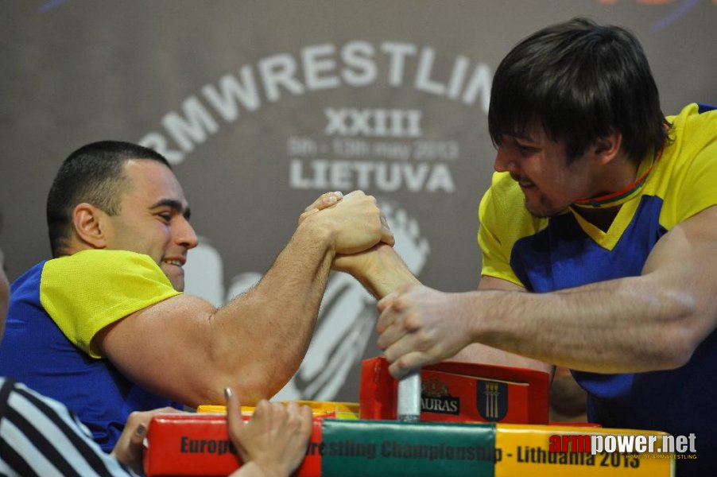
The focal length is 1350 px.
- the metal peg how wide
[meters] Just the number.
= 0.03
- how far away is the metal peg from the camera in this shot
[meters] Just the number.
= 1.90
